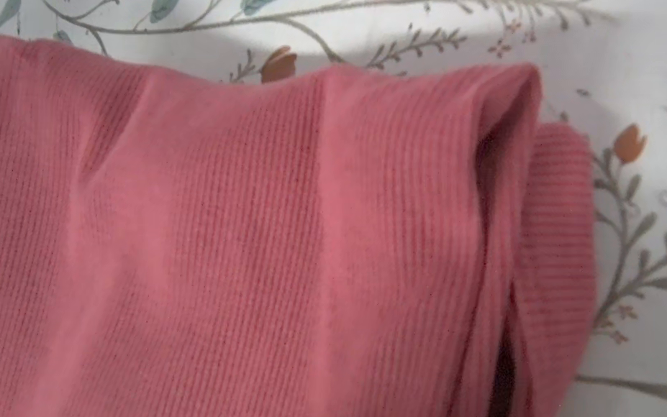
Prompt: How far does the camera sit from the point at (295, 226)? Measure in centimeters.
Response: ~11.2 centimeters.

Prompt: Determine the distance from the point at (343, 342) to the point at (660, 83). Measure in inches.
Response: ~3.2 inches.

